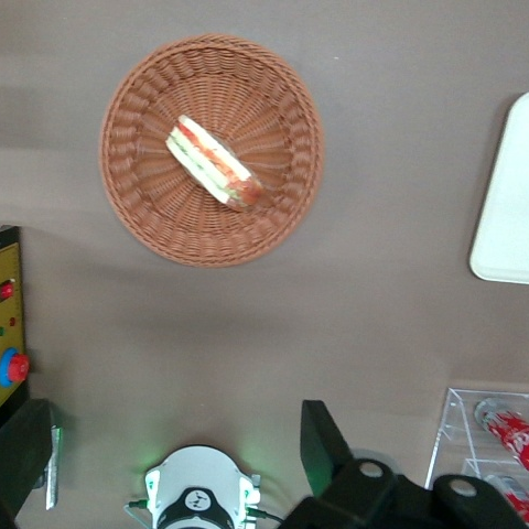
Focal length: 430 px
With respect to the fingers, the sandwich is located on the right.
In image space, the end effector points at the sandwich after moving up.
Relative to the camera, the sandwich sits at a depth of 51.4 cm.
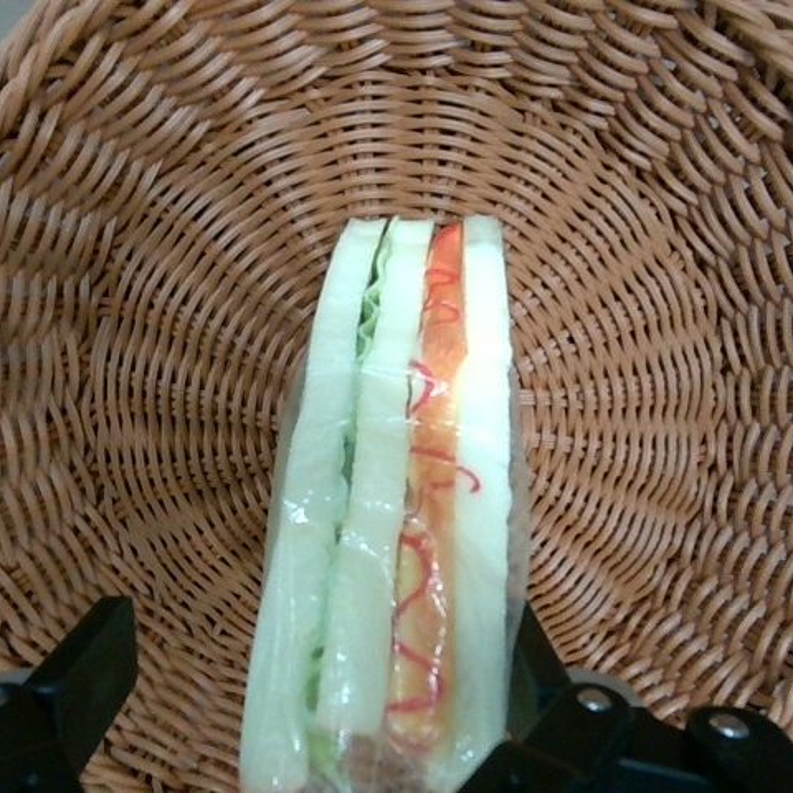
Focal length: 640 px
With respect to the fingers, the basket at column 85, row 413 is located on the left.
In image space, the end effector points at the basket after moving up.
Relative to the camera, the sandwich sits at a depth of 13.1 cm.
